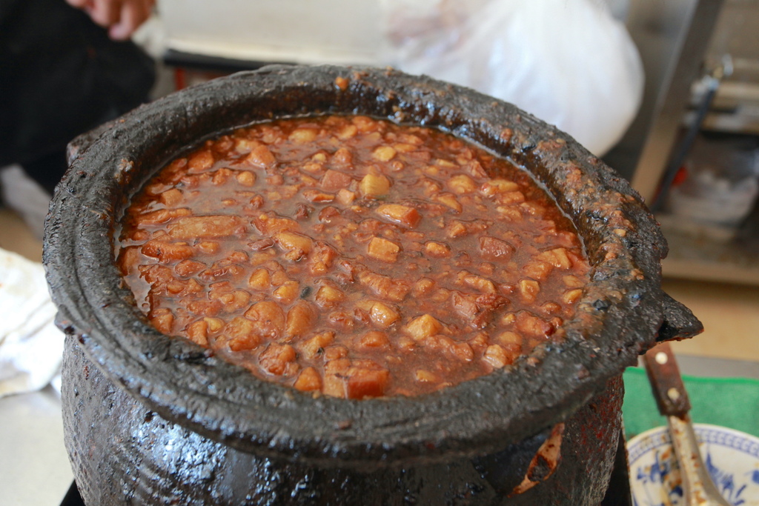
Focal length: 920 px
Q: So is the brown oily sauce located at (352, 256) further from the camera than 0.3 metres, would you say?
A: yes
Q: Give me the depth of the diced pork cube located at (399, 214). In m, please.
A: approximately 0.53 metres
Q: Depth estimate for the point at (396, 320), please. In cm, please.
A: approximately 47 centimetres
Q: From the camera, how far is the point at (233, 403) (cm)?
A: approximately 40 centimetres
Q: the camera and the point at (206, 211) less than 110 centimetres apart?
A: yes
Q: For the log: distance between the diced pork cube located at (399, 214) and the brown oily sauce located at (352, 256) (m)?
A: approximately 0.04 metres
